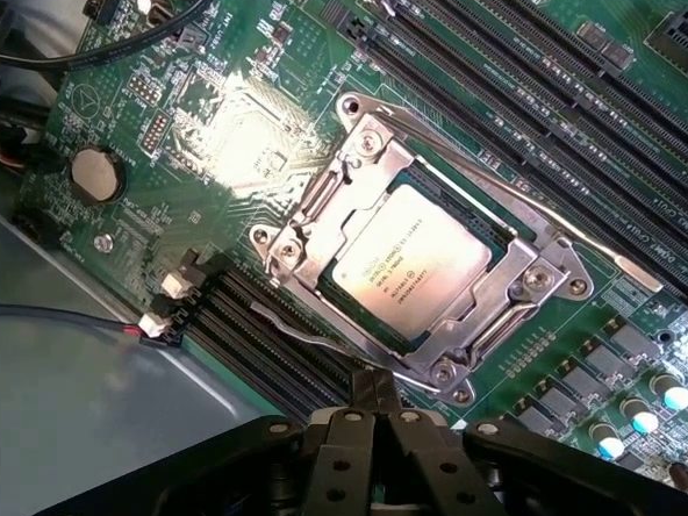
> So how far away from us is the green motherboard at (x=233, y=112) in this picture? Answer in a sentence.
That's 6.3 in.
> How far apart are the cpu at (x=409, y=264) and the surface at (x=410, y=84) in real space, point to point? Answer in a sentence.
It's about 2.2 in.
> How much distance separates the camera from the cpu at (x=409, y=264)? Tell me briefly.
Around 6.0 in.
